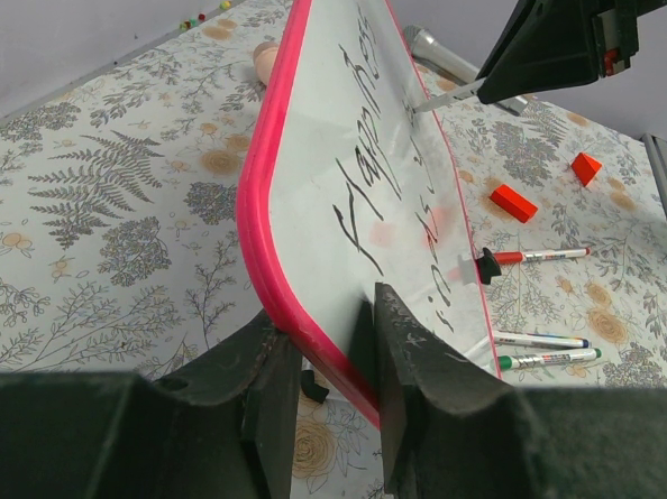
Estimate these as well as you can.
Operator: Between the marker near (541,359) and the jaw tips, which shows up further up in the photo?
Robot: The jaw tips
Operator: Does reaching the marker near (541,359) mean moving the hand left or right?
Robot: Right
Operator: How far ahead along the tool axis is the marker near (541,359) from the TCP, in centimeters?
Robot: Approx. 9.8 cm
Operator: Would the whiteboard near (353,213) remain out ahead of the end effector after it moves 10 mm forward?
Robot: Yes
